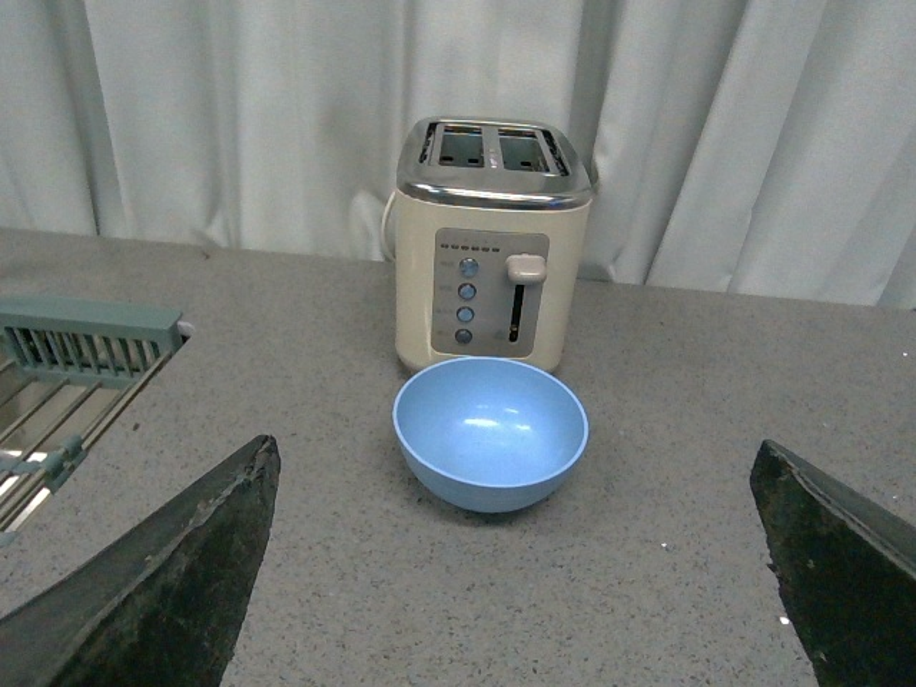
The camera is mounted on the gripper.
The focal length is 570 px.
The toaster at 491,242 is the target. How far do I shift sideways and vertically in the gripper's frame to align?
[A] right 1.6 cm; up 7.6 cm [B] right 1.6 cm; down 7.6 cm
B
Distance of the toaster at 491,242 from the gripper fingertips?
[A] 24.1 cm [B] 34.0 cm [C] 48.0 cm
B
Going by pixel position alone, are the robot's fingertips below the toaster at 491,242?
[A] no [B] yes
B
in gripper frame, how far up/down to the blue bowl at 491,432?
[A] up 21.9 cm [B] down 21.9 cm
B
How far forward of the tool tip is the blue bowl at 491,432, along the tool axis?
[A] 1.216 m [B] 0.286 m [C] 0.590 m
B
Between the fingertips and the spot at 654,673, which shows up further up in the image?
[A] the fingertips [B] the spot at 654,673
A
